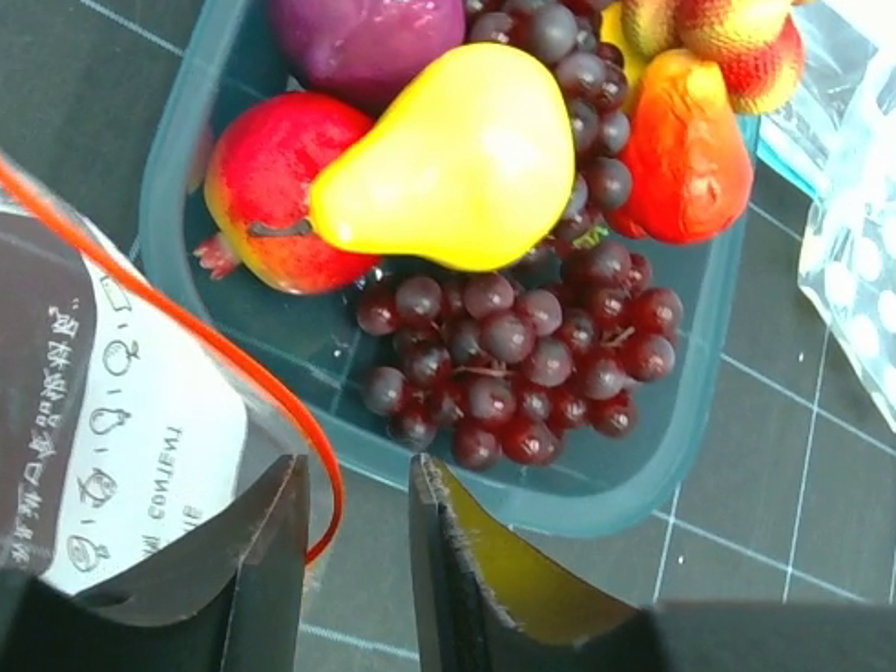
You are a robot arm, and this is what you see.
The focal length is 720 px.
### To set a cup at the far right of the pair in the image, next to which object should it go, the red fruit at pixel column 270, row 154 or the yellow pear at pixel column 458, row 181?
the yellow pear

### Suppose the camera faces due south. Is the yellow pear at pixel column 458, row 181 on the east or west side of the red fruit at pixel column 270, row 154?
west

